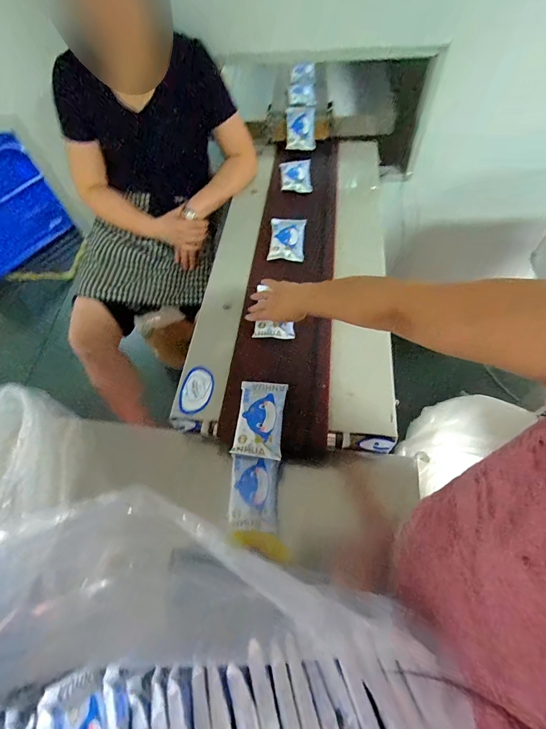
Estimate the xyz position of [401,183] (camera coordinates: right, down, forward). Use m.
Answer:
(0.438, -0.617, 1.151)

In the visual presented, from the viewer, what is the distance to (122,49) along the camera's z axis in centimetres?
88.0

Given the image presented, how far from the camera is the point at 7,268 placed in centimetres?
176.8

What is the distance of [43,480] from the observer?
61.0 cm

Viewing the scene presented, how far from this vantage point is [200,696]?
0.332 m

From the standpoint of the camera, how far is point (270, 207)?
992 millimetres

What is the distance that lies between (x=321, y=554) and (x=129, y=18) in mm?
1369

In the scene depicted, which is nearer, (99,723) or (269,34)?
(99,723)

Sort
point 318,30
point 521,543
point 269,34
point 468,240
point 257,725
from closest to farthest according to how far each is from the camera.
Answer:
point 521,543 < point 257,725 < point 318,30 < point 269,34 < point 468,240

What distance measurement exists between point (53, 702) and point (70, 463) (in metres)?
0.426

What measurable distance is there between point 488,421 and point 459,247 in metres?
0.790

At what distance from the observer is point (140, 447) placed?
732 millimetres

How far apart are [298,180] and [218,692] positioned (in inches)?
39.85

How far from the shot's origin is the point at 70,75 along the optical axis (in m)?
0.741

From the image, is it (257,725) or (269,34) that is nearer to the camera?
(257,725)

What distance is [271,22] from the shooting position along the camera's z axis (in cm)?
85.0

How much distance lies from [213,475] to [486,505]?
59.2cm

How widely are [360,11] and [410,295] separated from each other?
0.702 m

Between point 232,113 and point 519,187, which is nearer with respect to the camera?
point 232,113

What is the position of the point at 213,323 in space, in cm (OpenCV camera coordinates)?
(-14.5, -10.1, 82.5)

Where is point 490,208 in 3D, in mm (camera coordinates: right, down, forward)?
(767, -548, 1189)

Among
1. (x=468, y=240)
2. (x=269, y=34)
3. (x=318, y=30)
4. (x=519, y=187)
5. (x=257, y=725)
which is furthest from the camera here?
(x=468, y=240)

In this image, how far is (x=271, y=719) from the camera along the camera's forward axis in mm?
321
